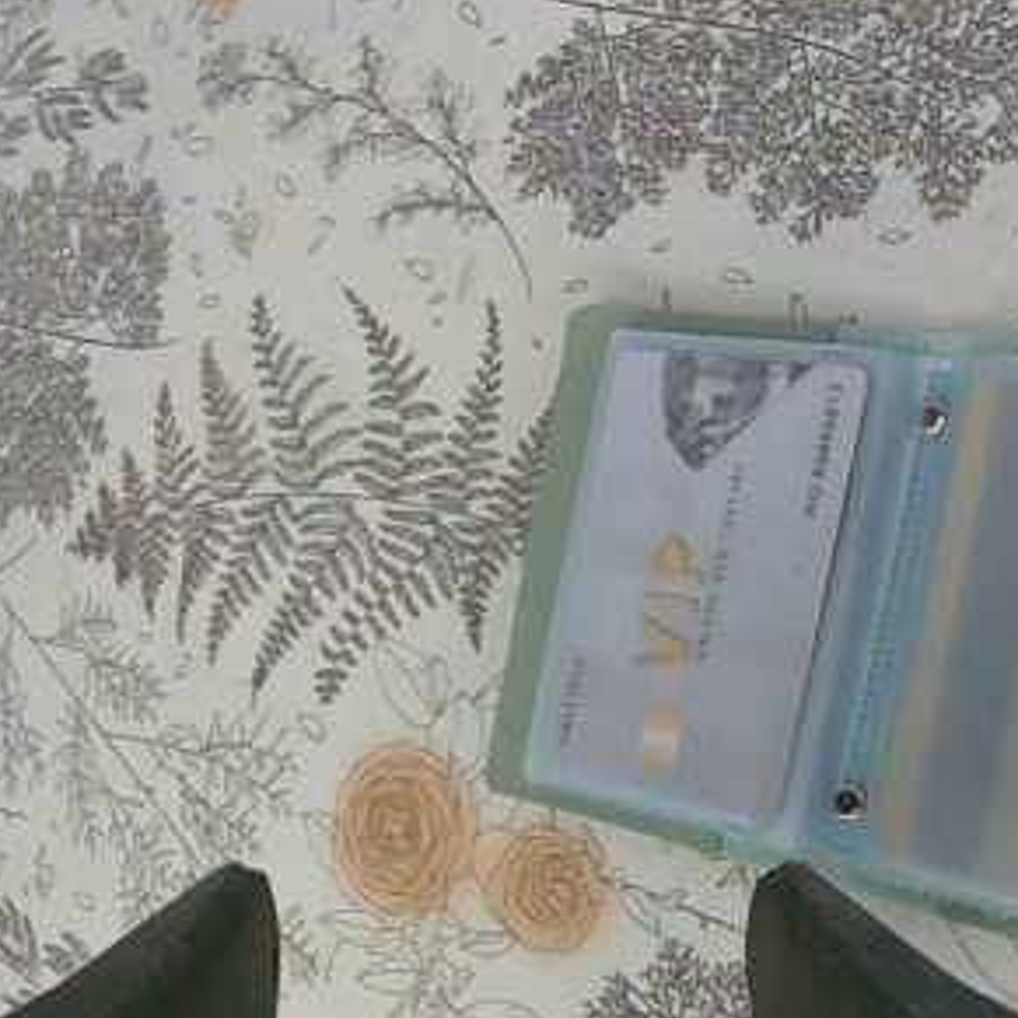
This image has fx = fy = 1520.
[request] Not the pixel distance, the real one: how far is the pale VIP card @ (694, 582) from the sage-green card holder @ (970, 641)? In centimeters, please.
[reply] 5.5 centimeters.
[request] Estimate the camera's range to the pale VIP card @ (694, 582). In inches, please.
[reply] 11.5 inches.
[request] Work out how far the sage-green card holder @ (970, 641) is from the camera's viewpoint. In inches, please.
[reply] 10.3 inches.
